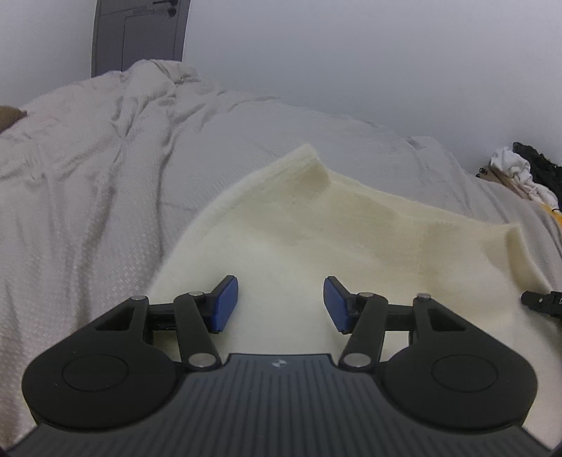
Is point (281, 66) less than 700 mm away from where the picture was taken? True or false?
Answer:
False.
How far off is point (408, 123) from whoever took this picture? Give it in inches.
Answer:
Around 37.9 in.
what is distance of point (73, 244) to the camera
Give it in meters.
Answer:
Around 0.200 m.
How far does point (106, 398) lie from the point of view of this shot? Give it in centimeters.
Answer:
Around 4.1 cm.
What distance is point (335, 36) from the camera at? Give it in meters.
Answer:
Around 0.847 m.
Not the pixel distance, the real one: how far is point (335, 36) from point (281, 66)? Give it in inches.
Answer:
Around 10.7 in.
